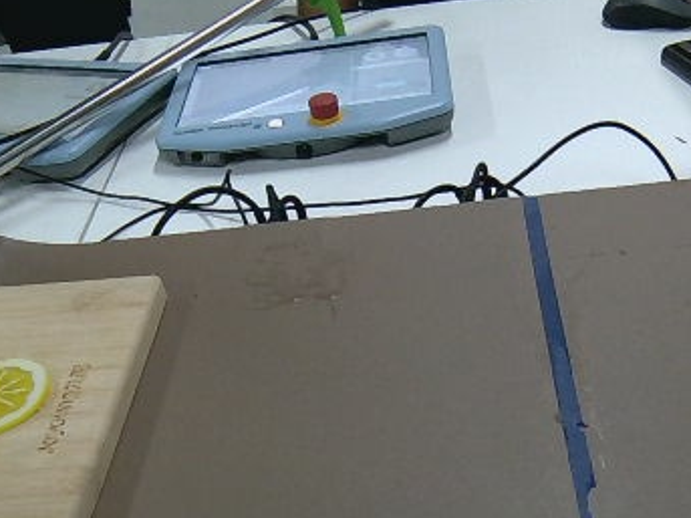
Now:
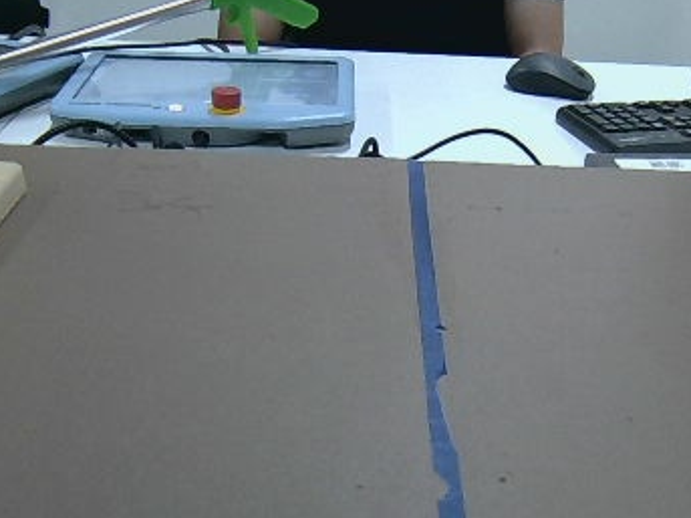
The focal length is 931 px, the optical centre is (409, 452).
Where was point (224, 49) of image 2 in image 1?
[310, 29]
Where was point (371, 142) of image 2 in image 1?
[481, 167]
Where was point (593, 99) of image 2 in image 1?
out of view
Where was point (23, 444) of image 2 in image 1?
out of view
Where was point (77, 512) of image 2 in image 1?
out of view
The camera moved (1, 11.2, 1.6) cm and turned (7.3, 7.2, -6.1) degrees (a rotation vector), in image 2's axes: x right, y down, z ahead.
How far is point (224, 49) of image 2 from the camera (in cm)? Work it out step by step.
In image 1: (310, 29)
Lens distortion: small
Without the rotation = (310, 29) rotated by (-7.3, -7.2, 6.1) degrees = (236, 145)
Disparity in y = 145 − 49 = 96 px
Pixels from centre = 145 − 452 = -307 px
Depth = (focal length × move down − pixels from centre × move ahead) / disparity = (931 × 11.2 − (-307) × 1.6) / 96 = (10427.2 − (-491.2)) / 96 = 10918.4 / 96 = 113.7 cm
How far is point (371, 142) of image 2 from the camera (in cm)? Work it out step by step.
In image 1: (481, 167)
Lens distortion: small
Without the rotation = (481, 167) rotated by (-7.3, -7.2, 6.1) degrees = (386, 296)
Disparity in y = 296 − 142 = 154 px
Pixels from centre = 296 − 452 = -156 px
Depth = (focal length × move down − pixels from centre × move ahead) / disparity = (931 × 11.2 − (-156) × 1.6) / 154 = (10427.2 − (-249.6)) / 154 = 10676.8 / 154 = 69.3 cm
